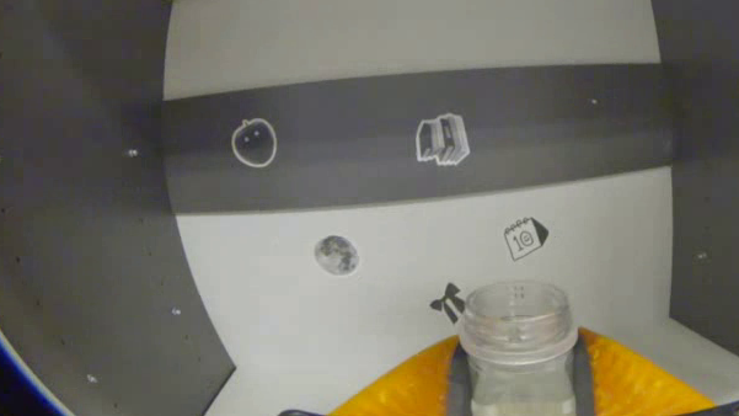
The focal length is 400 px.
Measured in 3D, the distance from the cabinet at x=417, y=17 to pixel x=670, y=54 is 248 mm.
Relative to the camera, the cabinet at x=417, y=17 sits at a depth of 306 mm.
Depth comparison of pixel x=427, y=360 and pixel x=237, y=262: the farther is pixel x=237, y=262.
